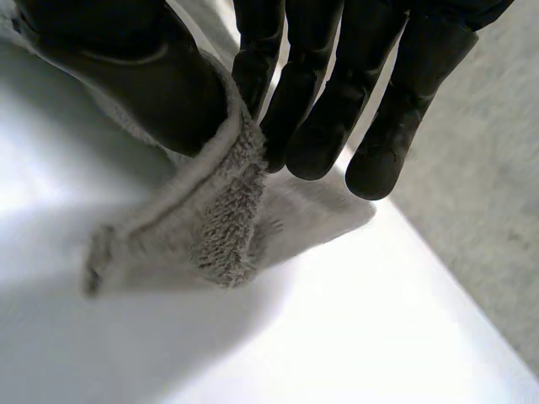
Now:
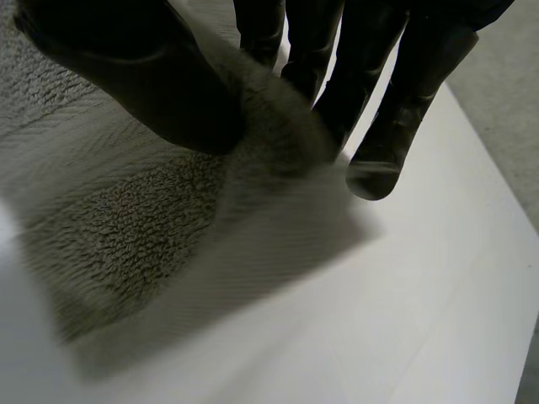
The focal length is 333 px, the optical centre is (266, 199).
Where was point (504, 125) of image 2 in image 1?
[471, 257]
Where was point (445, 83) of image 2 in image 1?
[402, 214]
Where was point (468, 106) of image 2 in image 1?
[430, 237]
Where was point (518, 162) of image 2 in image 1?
[495, 296]
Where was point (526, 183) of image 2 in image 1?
[511, 321]
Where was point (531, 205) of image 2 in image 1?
[524, 348]
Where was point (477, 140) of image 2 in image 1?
[447, 273]
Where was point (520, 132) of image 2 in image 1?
[490, 264]
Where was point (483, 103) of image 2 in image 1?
[445, 234]
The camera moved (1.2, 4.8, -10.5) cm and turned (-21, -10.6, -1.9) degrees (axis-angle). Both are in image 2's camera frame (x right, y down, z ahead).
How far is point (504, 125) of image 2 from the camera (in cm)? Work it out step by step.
Same point in image 1: (471, 257)
Lens distortion: small
With the camera's turn undone = (471, 257) rotated by (21, 10.6, 1.9) degrees = (568, 142)
Disparity in x = 568 - 504 = 64 px
Pixels from centre = 568 - 266 = 302 px
Depth = (focal length * move right - pixels from centre * move ahead) / disparity = (333 * 1.2 - 302 * (-10.5)) / 64 = (399.6 - (-3171)) / 64 = 3570.6 / 64 = 55.8 cm
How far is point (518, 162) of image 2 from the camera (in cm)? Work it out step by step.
Same point in image 1: (495, 296)
Lens distortion: small
With the camera's turn undone = (495, 296) rotated by (21, 10.6, 1.9) degrees = (584, 186)
Disparity in x = 584 - 518 = 66 px
Pixels from centre = 584 - 266 = 318 px
Depth = (focal length * move right - pixels from centre * move ahead) / disparity = (333 * 1.2 - 318 * (-10.5)) / 66 = (399.6 - (-3339)) / 66 = 3738.6 / 66 = 56.6 cm
